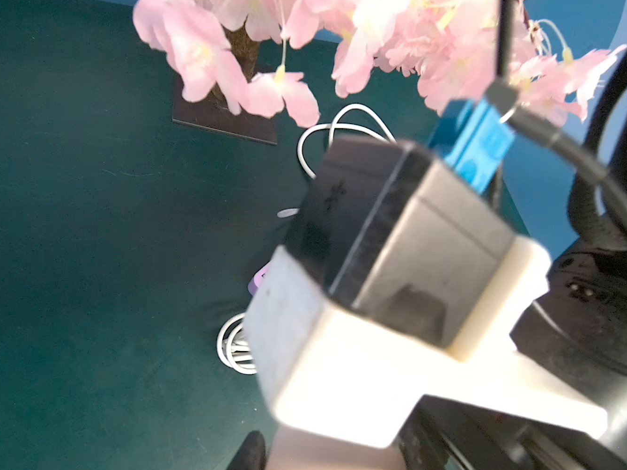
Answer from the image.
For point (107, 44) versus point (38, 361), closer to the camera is point (38, 361).
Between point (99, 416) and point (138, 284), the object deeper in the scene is point (138, 284).
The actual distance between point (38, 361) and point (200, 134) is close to 0.29 metres.
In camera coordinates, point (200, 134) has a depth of 0.43 metres.
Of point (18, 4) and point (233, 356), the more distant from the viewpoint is point (18, 4).
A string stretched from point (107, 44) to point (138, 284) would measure 0.30 metres.
